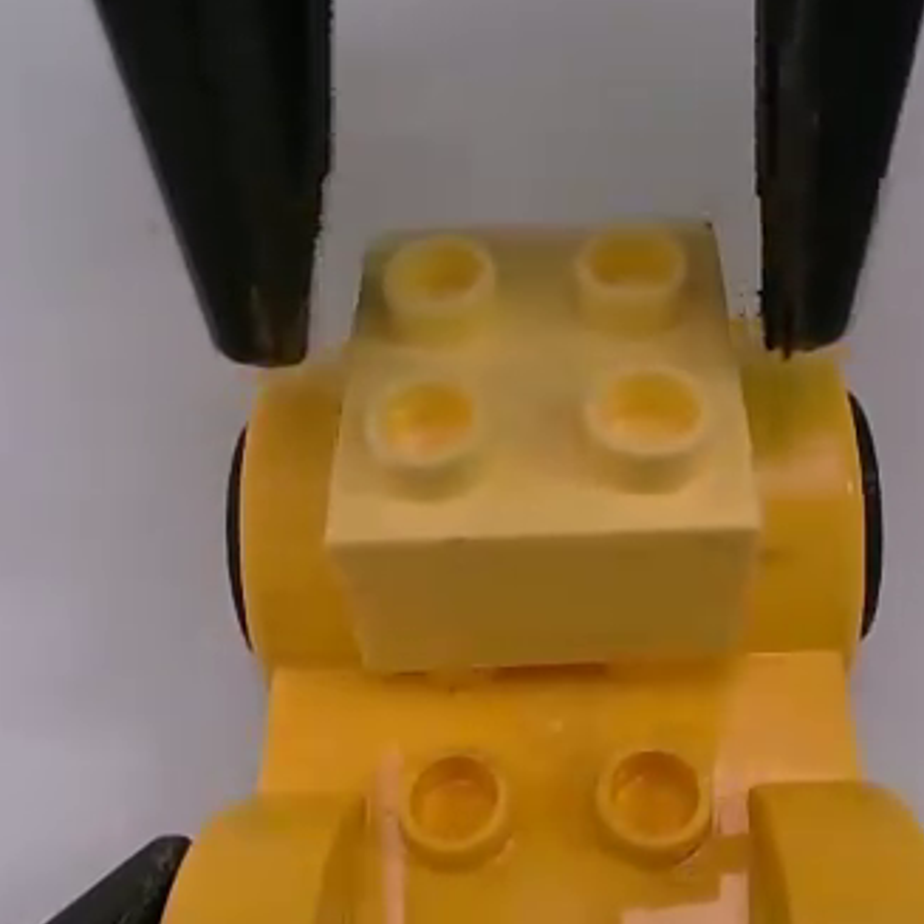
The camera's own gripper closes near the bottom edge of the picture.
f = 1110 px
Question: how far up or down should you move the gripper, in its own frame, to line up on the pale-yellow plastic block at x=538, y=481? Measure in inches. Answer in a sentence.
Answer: For the arm to point straight at the pale-yellow plastic block at x=538, y=481, its up/down shift in the tool frame is 1.5 in up.

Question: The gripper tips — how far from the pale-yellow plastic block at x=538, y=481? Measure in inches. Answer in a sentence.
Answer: The straight-line distance between the gripper tips and the pale-yellow plastic block at x=538, y=481 is 1.5 in.

